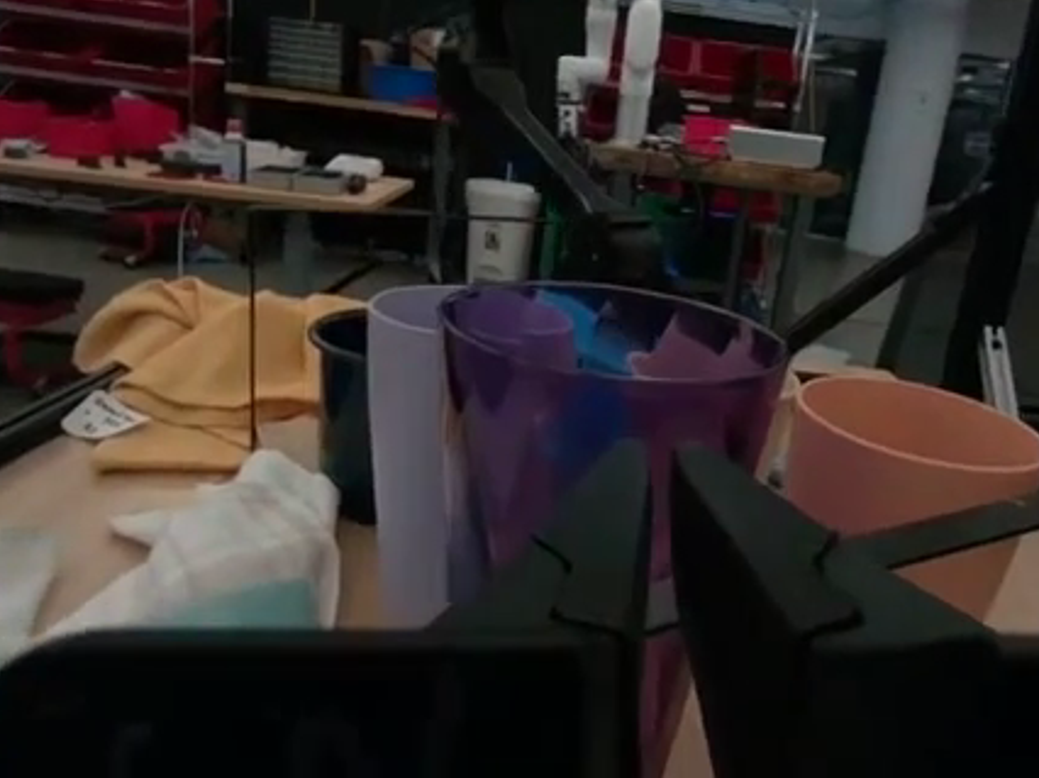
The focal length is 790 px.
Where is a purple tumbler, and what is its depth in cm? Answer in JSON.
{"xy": [547, 335], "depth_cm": 25.0}
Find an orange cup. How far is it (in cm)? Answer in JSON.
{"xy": [898, 481], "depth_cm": 23.2}
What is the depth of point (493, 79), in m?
0.84
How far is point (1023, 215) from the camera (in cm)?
72.4
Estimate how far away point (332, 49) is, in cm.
463.9
